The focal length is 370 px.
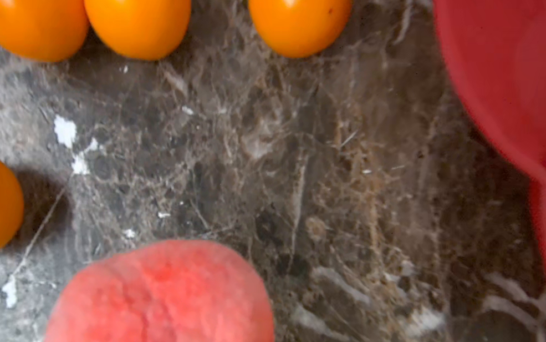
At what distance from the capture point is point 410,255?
0.14 metres

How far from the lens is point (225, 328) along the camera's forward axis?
0.06m

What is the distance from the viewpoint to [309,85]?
0.487 feet

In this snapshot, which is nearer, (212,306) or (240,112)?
(212,306)

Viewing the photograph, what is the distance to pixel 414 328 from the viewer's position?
13.8cm

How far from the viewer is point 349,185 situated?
0.473 feet

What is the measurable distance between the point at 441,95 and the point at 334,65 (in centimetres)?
4.3

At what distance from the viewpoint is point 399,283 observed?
5.53 inches

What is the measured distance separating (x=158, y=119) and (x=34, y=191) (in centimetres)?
5.0

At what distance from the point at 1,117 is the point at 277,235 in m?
0.11

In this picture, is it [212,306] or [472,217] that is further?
[472,217]

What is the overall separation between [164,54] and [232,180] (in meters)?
0.05

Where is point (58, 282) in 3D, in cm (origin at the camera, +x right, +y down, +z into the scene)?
(-7.7, 3.7, 12.5)

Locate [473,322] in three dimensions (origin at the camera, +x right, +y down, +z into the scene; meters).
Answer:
(0.077, 0.055, 0.142)

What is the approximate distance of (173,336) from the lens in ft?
0.18

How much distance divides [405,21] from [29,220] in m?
0.16

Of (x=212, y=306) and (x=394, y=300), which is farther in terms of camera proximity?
(x=394, y=300)

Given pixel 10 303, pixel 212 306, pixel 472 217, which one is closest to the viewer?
pixel 212 306

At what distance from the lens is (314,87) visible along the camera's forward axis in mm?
149

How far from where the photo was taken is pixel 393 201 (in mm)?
145

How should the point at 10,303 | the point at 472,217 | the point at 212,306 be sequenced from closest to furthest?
the point at 212,306 → the point at 10,303 → the point at 472,217

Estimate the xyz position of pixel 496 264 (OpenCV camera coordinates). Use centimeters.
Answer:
(8.7, 3.5, 14.7)

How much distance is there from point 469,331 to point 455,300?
12mm
